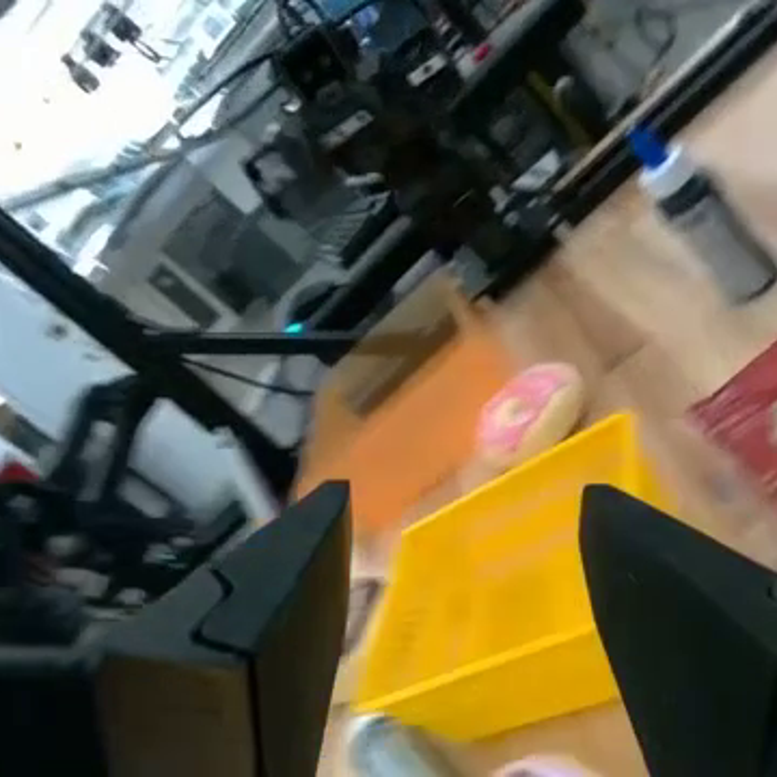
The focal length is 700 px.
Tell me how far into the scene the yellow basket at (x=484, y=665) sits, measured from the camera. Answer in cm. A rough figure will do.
28

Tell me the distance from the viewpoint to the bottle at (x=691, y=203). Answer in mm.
382

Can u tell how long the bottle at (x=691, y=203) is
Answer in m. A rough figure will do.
0.12

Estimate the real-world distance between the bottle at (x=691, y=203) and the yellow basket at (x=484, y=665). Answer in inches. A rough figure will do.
11

